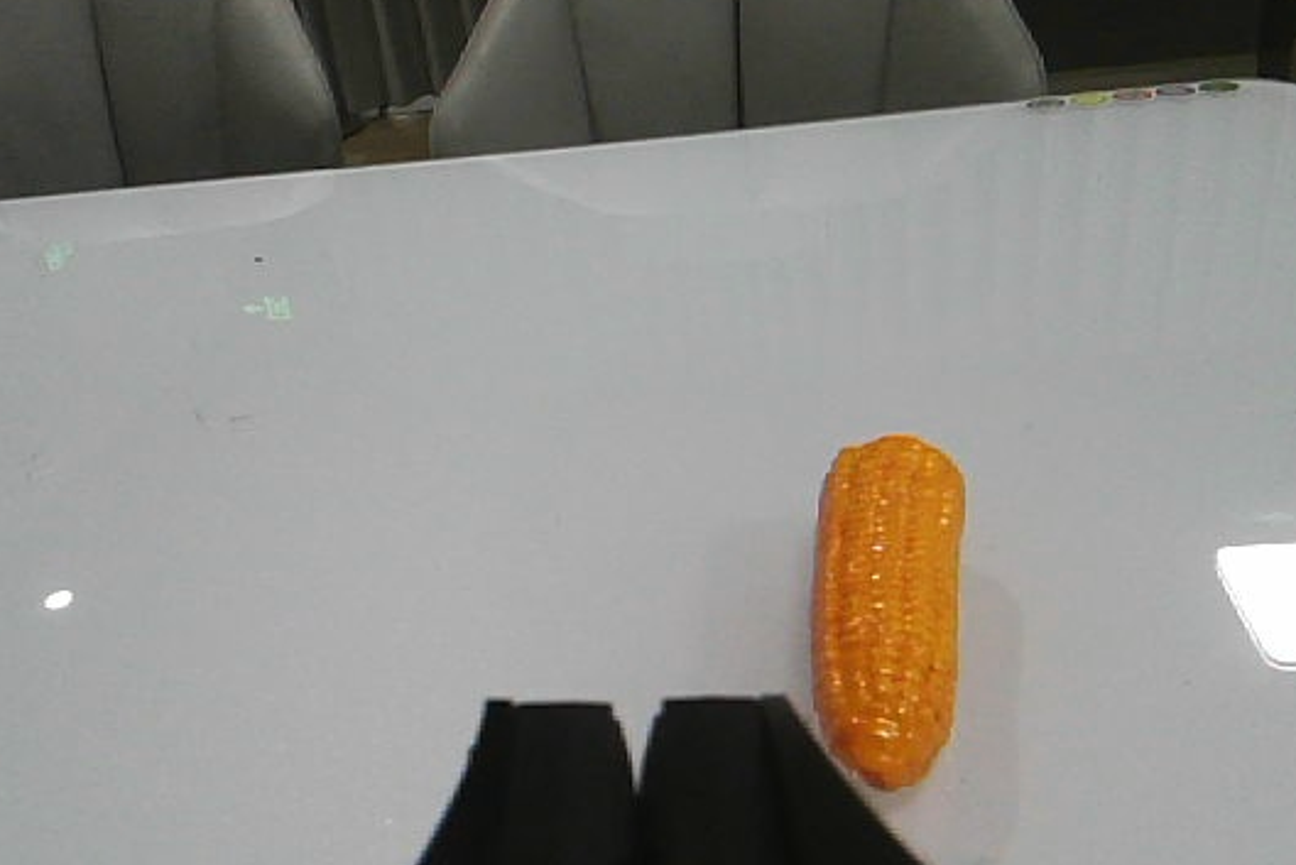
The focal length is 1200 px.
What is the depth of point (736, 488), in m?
0.46
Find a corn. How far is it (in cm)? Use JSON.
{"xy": [890, 510], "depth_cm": 36.7}
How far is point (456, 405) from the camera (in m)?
0.55
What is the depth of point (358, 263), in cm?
72.2
